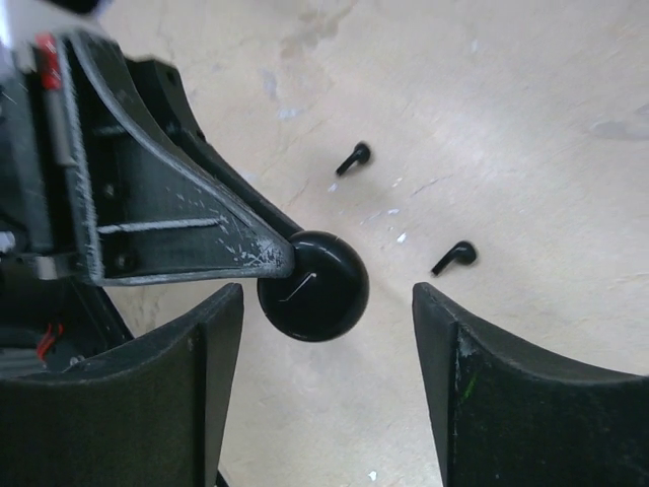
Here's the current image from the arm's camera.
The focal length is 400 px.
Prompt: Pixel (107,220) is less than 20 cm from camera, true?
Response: yep

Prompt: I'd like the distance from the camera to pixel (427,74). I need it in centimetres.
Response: 31.0 cm

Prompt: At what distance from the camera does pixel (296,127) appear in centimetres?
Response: 34.6 cm

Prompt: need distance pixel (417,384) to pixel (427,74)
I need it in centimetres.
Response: 23.2 cm

